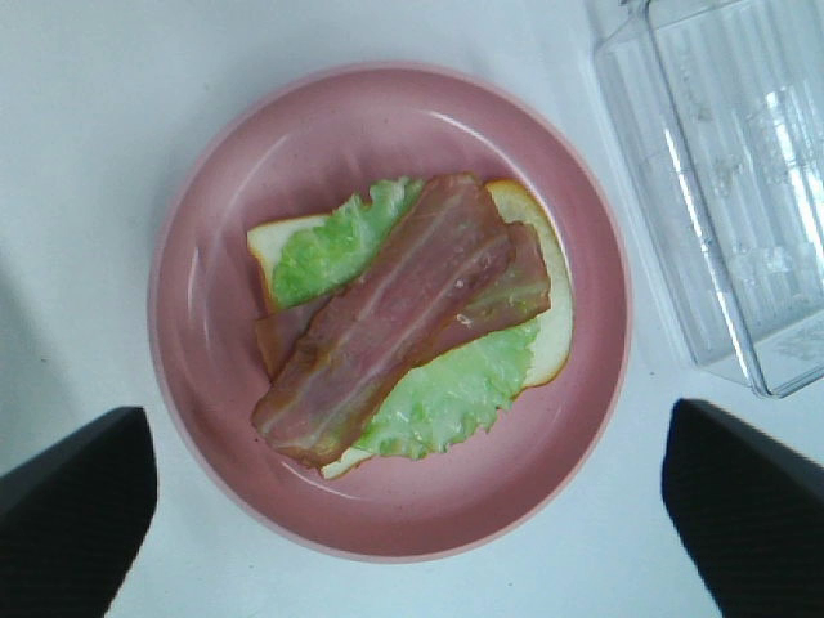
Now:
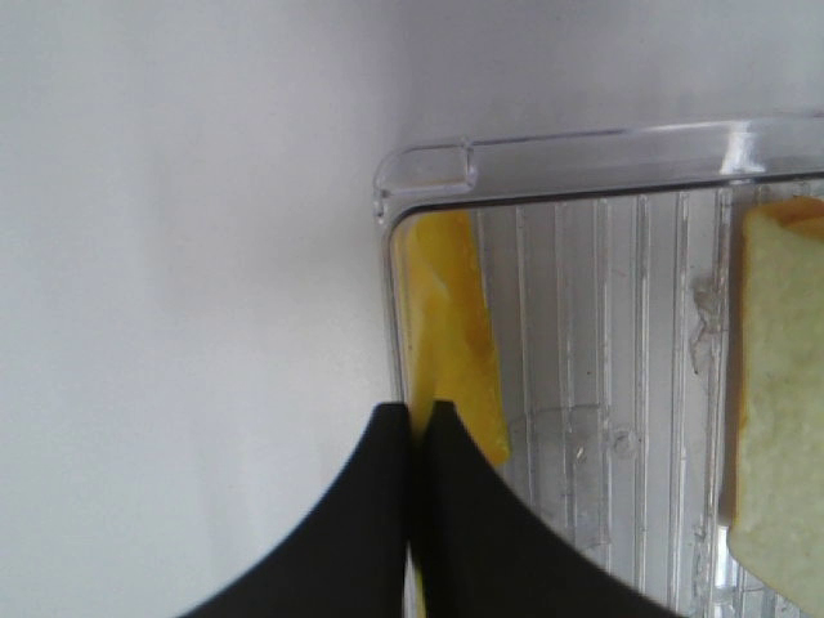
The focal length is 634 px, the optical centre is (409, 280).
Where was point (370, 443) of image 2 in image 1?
on the gripper
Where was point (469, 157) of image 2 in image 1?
out of view
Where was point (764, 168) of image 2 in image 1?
out of view
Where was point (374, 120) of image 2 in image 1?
out of view
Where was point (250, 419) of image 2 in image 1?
out of view
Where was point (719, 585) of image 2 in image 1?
out of view
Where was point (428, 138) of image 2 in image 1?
out of view
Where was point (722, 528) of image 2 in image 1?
out of view
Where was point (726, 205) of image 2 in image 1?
out of view
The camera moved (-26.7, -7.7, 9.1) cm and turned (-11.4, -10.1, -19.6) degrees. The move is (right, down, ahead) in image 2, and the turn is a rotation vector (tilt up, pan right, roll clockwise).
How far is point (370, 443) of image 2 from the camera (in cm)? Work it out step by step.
Same point in image 1: it moves with the camera, so can't triangulate
Depth by eye ≈ 9.9 cm
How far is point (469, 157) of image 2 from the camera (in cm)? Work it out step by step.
Same point in image 1: out of view, so can't triangulate
Depth by eye ≈ 17.8 cm
